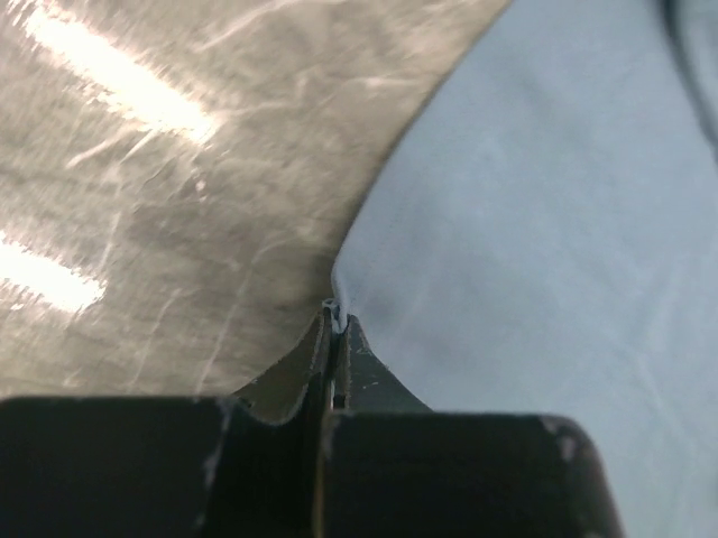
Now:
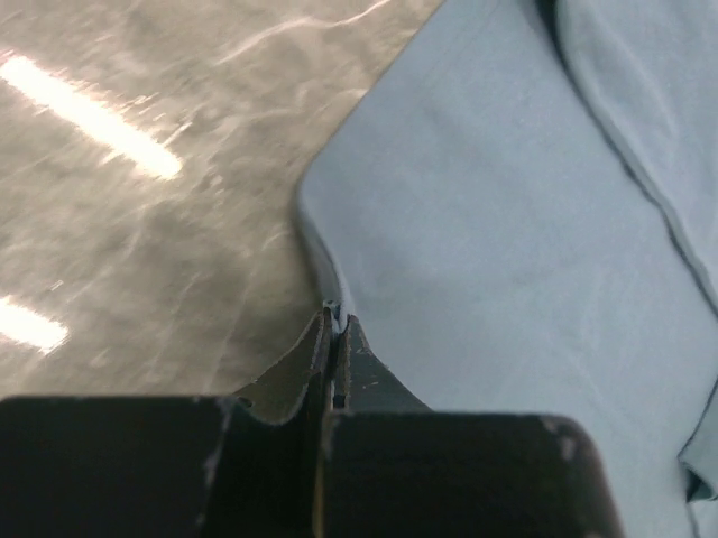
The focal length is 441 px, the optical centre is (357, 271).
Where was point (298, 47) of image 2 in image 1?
[299, 28]
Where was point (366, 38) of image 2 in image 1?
[380, 16]
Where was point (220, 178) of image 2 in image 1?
[204, 183]
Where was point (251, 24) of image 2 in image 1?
[242, 0]
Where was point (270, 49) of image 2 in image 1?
[265, 31]
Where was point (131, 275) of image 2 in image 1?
[104, 291]
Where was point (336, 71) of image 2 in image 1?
[343, 55]
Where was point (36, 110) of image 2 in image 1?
out of view
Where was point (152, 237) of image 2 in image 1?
[126, 249]
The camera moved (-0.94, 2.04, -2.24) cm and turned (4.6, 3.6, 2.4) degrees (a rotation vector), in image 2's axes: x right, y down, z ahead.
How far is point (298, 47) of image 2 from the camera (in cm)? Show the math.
Match in image 1: (299, 28)
Lens distortion: small
Without the rotation = (299, 28) rotated by (-4.6, -3.6, -2.4) degrees = (264, 73)
Shift in x = 264 - 298 = -34 px
Pixels from centre = 264 - 357 = -93 px
Depth = (focal length · move right - pixels from centre · move ahead) / shift = (441 · (-0.94) - (-93) · (-2.24)) / (-34) = (-414.54 - 208.32) / (-34) = -622.86 / (-34) = 18.3 cm
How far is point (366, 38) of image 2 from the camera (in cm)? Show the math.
Match in image 1: (380, 16)
Lens distortion: small
Without the rotation = (380, 16) rotated by (-4.6, -3.6, -2.4) degrees = (342, 61)
Shift in x = 342 - 366 = -24 px
Pixels from centre = 342 - 357 = -15 px
Depth = (focal length · move right - pixels from centre · move ahead) / shift = (441 · (-0.94) - (-15) · (-2.24)) / (-24) = (-414.54 - 33.6) / (-24) = -448.14 / (-24) = 18.7 cm
